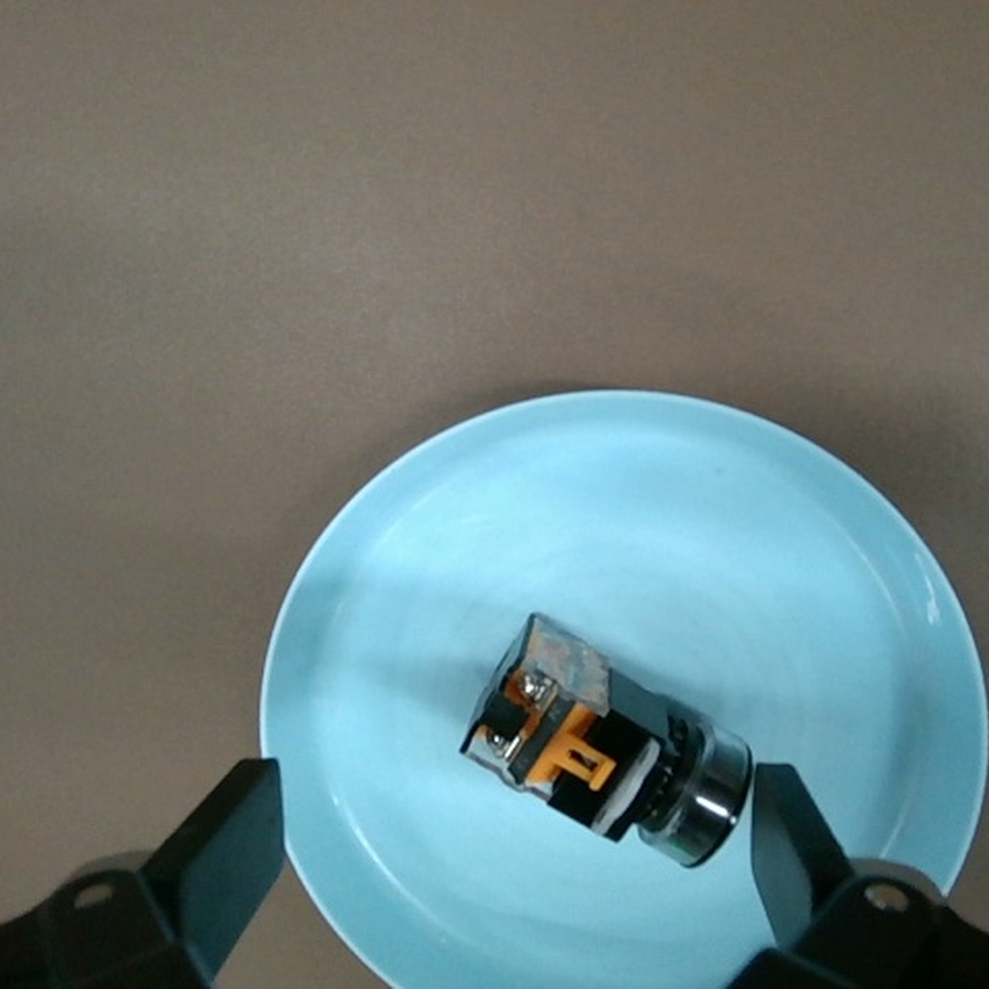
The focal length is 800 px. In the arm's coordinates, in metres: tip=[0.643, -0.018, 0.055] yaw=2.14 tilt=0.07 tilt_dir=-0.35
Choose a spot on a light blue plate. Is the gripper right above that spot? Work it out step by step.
Light blue plate: pixel (687, 534)
Going straight down, the gripper lands at: (528, 757)
Gap right in the image ≈ 0.040 m
Gap up in the image ≈ 0.047 m
Image right, in the arm's axes = (cos(yaw), sin(yaw)) = (cos(2.14), sin(2.14)) = (-0.539, 0.842)
Image up, in the arm's axes = (-sin(yaw), cos(yaw)) = (-0.842, -0.539)
Move = gap right × image right + gap up × image up = 0.040 × (-0.539, 0.842) + 0.047 × (-0.842, -0.539) = (-0.061, 0.008) m
Goal = tip + move = (0.643, -0.018) + (-0.061, 0.008) = (0.582, -0.010) m
Distance to move = √((-0.061)² + 0.008²) = 0.062 m
Lined up (within 0.02 m)? 0.062 ≥ 0.02, so no
